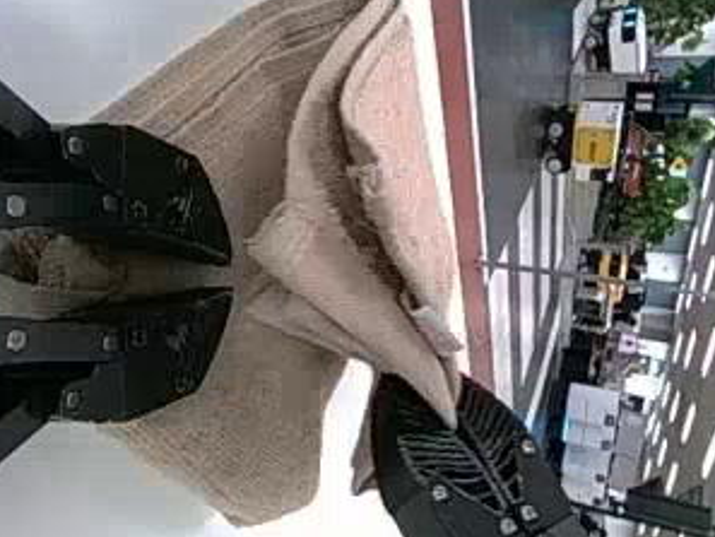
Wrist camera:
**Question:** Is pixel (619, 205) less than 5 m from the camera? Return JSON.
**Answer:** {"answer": false}

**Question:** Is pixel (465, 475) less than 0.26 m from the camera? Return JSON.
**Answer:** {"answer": true}

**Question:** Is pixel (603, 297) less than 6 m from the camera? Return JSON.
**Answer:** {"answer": false}

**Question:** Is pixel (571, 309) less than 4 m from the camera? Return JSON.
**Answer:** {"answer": false}

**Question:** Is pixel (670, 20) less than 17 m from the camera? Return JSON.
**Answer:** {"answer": true}

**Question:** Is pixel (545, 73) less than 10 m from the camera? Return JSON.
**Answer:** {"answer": true}

